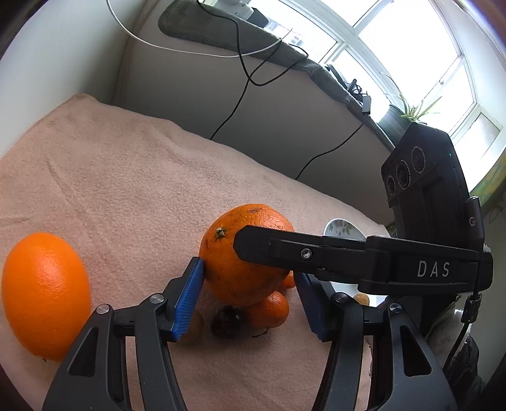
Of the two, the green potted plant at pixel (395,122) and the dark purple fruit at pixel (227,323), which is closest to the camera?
the dark purple fruit
